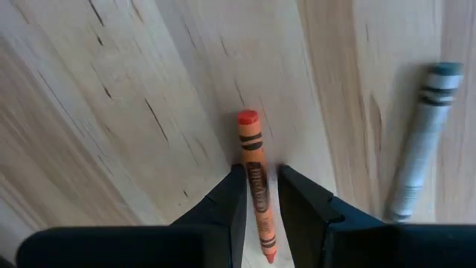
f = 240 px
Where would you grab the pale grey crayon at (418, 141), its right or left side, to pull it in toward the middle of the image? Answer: left
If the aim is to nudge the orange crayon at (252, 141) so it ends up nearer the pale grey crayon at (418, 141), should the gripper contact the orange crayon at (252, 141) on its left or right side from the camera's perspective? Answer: left
